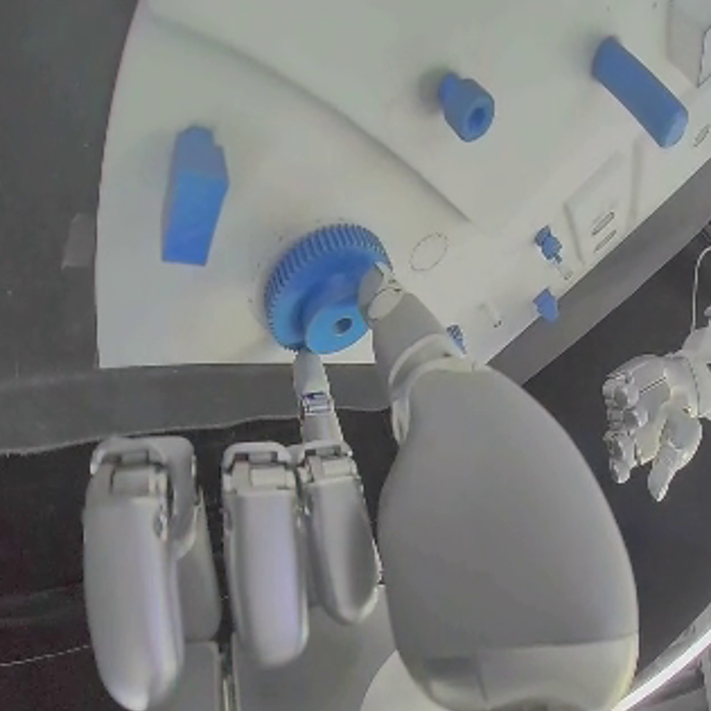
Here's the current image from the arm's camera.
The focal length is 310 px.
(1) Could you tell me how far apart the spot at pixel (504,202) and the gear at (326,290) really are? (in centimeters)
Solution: Roughly 9 cm.
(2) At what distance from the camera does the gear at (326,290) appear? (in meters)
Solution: Somewhere near 0.12 m.
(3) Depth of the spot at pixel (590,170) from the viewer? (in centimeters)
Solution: 14 cm.
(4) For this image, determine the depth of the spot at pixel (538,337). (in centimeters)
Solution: Maybe 40 cm.
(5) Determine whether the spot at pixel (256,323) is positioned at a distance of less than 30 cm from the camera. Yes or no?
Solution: Yes.
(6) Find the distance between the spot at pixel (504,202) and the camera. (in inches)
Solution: Depth: 5 in.
